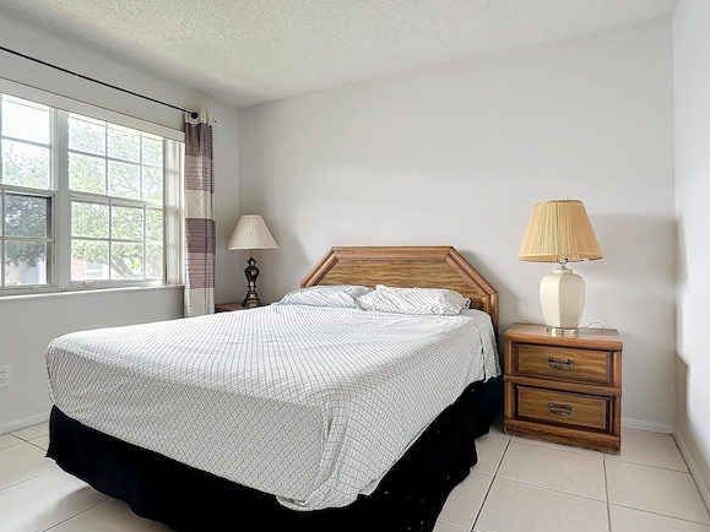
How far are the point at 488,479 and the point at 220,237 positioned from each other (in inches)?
114

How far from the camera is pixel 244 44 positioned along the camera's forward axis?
2861mm

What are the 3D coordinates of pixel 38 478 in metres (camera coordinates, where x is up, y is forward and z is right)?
(-0.98, 2.02, -1.46)

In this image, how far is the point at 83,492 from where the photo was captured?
6.23 ft

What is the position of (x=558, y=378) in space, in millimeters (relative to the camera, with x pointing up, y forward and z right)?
(-604, 2435, 1093)

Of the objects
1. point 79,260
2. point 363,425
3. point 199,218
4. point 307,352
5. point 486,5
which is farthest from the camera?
point 199,218

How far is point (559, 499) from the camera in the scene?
6.18 ft

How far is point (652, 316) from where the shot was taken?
264cm

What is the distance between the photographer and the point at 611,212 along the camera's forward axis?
2717 mm

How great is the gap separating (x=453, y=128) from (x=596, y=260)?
129 centimetres

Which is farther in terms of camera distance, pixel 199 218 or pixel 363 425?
pixel 199 218

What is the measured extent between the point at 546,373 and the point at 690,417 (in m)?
0.65

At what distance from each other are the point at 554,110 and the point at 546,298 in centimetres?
122

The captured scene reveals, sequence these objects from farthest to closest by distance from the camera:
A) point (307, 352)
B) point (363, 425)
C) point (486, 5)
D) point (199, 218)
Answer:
point (199, 218) > point (486, 5) > point (307, 352) > point (363, 425)

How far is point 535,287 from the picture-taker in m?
2.91

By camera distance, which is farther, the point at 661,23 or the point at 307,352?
the point at 661,23

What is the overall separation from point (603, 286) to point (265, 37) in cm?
258

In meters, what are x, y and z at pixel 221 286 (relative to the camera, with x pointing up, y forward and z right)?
(-0.18, 3.97, -1.20)

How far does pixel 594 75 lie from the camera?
9.07 ft

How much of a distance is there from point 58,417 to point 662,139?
11.2ft

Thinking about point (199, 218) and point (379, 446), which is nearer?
point (379, 446)

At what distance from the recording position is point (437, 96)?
3.22 meters

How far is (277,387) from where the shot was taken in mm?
1276
